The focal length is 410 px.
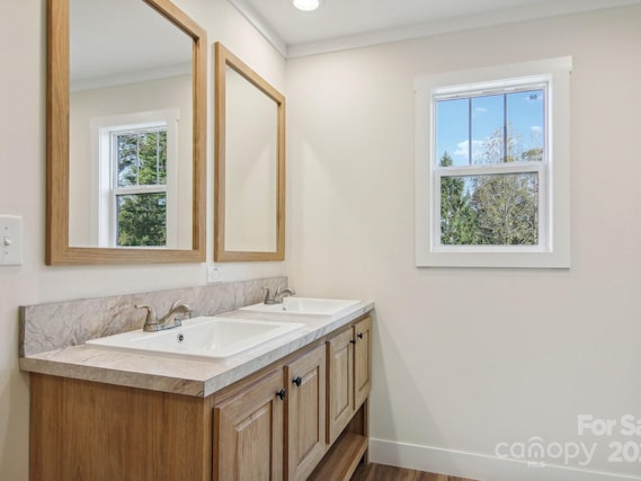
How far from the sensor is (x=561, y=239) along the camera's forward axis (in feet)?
6.81

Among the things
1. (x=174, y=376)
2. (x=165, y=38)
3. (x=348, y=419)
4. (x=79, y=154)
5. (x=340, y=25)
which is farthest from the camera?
(x=340, y=25)

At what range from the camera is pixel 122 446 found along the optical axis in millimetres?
1062

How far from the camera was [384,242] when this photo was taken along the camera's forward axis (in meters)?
2.41

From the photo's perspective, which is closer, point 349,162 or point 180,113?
point 180,113

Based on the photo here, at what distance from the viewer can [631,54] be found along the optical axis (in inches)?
78.7

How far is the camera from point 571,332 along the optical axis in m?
2.07

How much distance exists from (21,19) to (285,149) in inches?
62.9

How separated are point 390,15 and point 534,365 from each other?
2.05m

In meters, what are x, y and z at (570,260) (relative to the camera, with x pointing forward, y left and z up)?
(2.07, -1.28, -0.10)

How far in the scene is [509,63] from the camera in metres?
2.20

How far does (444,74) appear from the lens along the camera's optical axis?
90.8 inches

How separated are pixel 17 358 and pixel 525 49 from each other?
2566 millimetres

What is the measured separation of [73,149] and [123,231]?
331 mm

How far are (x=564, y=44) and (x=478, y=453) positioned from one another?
7.30ft

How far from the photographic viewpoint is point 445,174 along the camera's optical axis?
93.7 inches

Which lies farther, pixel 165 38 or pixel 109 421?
pixel 165 38

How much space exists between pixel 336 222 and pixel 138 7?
1.46m

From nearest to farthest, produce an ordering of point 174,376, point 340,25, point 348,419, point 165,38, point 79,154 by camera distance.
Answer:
1. point 174,376
2. point 79,154
3. point 165,38
4. point 348,419
5. point 340,25

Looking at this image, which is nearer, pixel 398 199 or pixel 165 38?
pixel 165 38

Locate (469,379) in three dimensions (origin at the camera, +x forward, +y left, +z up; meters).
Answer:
(2.23, -0.82, -0.76)

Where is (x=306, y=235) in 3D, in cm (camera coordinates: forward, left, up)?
(260, 8, 3)

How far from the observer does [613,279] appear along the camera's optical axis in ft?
6.60
